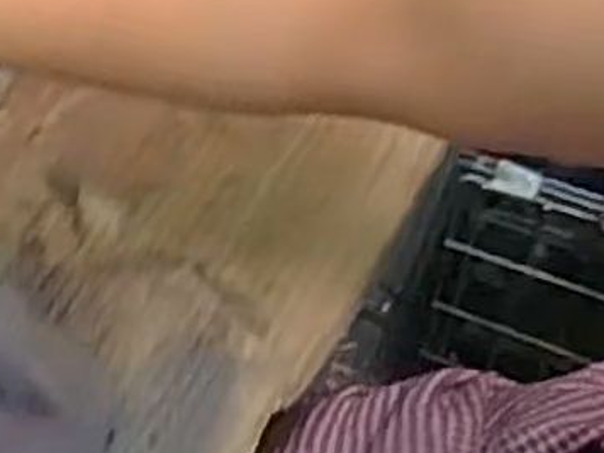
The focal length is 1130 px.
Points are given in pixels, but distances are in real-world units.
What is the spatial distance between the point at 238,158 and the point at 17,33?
16.0 cm

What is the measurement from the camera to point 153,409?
48.7cm

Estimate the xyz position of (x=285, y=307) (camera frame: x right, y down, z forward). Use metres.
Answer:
(-0.007, 0.036, 0.498)

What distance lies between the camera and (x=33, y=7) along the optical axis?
387 millimetres

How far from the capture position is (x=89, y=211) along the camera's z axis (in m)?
0.534

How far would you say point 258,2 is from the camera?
0.381 metres

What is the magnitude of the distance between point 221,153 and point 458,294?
52.0cm

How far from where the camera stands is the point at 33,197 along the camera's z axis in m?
0.534

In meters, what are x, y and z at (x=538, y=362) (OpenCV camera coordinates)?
(0.231, 0.132, 1.092)

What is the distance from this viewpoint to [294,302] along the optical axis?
49.8cm

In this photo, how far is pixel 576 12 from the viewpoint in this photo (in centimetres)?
34.6

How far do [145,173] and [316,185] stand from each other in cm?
8.5

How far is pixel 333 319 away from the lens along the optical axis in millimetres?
493

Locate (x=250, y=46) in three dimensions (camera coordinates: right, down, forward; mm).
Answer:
(-18, -62, 389)

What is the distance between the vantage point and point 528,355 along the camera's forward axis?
108.8cm

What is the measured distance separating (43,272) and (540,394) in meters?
0.292

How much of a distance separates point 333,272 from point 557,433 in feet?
0.560

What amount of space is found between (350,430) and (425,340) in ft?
1.442
